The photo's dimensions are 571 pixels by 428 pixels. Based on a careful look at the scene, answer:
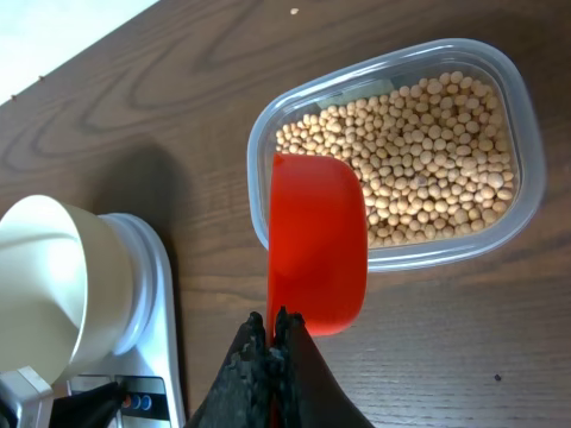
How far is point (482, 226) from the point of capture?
0.208m

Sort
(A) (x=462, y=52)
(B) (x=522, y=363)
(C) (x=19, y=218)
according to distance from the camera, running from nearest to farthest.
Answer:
1. (A) (x=462, y=52)
2. (B) (x=522, y=363)
3. (C) (x=19, y=218)

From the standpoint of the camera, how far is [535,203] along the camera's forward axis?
0.185m

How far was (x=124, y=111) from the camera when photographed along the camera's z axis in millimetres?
435

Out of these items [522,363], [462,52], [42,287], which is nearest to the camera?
[462,52]

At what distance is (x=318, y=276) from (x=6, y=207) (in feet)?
1.982

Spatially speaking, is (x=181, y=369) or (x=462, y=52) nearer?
(x=462, y=52)

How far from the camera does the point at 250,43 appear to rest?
1.185 ft

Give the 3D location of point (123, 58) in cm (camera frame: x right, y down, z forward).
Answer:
(-19.4, -18.6, 44.7)

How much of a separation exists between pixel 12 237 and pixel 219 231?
0.663 ft

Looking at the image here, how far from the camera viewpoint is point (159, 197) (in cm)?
39.2

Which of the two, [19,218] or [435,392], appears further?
[19,218]

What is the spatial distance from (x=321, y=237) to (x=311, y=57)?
266mm

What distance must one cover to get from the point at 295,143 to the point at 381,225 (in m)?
0.079

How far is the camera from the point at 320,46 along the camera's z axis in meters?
0.326

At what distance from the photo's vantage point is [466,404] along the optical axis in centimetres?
24.9

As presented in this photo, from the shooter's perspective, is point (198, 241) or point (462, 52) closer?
point (462, 52)

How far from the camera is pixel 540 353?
0.770 feet

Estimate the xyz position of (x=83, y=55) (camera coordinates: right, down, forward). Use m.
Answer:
(-0.265, -0.209, 0.487)

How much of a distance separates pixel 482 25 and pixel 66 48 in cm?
47.8

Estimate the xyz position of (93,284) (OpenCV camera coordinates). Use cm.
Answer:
(-14.5, 5.3, 28.1)

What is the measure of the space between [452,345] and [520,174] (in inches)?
4.79

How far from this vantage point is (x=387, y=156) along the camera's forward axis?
237 mm
